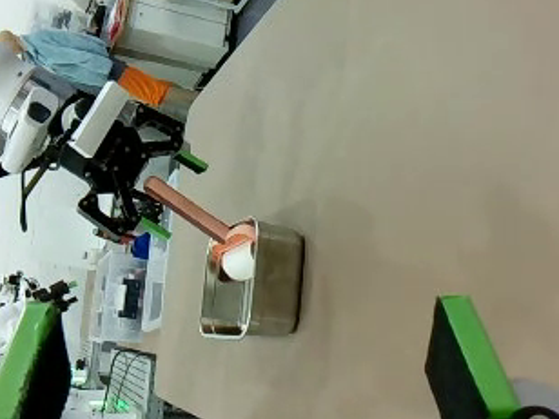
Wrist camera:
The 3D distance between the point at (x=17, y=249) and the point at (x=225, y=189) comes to 14.8 feet.
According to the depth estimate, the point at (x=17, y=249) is 16.4 feet from the camera.
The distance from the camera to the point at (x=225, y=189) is 3.2 feet.
